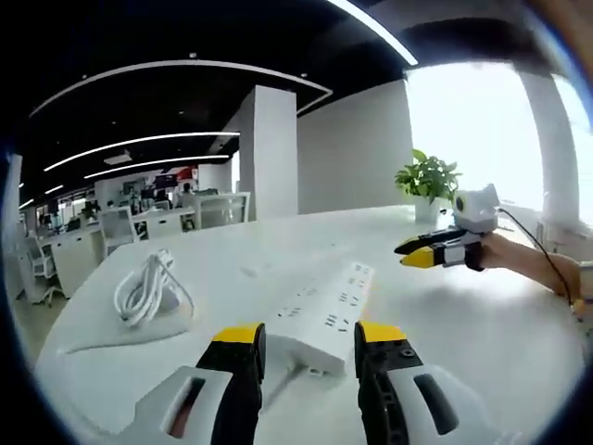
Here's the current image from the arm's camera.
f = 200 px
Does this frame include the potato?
No.
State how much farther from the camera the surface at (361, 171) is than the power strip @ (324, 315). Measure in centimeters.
214.5 cm.
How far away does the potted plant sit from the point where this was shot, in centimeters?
73.1 cm.
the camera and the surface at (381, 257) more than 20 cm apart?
Yes.
